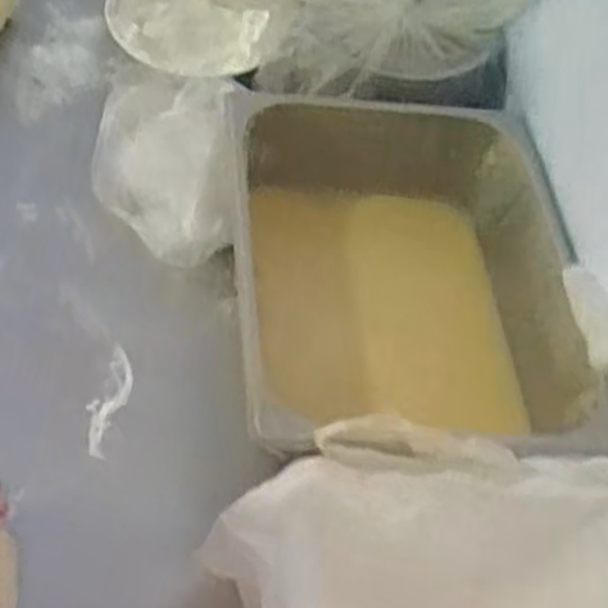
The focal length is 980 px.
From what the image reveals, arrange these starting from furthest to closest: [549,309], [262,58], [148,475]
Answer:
[262,58], [549,309], [148,475]

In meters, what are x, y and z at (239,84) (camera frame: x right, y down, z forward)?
(-0.058, -0.198, 0.874)

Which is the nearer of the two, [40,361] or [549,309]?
[40,361]

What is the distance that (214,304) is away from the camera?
2.587 ft

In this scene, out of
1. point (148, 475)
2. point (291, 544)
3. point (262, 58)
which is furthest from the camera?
point (262, 58)

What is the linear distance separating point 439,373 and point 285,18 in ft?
1.137

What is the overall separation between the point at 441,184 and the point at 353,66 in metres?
0.132

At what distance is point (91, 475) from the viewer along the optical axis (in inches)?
28.32

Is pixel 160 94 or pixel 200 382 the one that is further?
pixel 160 94

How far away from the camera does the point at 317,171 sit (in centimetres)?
86.0

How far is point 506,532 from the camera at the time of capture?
638mm

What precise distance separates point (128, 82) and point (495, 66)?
13.17 inches

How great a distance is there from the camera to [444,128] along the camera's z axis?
0.841 meters

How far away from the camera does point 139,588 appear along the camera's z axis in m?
0.673

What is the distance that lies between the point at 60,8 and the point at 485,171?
1.562 feet

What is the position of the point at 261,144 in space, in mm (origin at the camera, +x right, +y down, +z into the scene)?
(-38, -141, 864)

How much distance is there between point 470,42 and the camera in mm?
880

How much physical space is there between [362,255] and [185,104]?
0.202 m

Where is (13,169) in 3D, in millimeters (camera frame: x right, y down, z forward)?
(-262, -120, 862)

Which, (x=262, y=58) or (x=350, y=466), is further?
(x=262, y=58)

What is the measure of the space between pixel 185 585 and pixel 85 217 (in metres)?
0.328

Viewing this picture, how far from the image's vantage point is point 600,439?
68.8cm

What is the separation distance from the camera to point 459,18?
861mm
